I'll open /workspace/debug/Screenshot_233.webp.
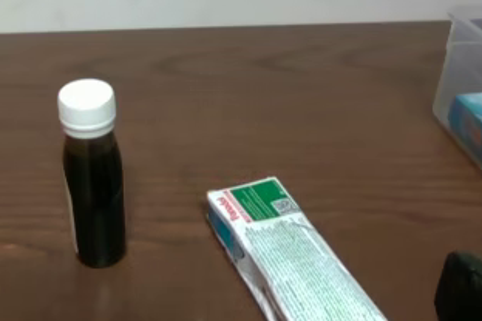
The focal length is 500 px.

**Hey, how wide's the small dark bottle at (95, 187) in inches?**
Approx. 1.2 inches.

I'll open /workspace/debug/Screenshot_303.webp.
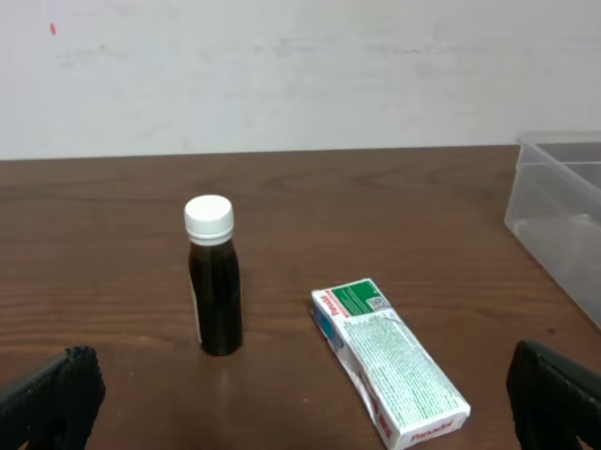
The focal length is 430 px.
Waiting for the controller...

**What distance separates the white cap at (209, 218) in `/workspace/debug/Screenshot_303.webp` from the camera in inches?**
Approx. 10.0 inches.

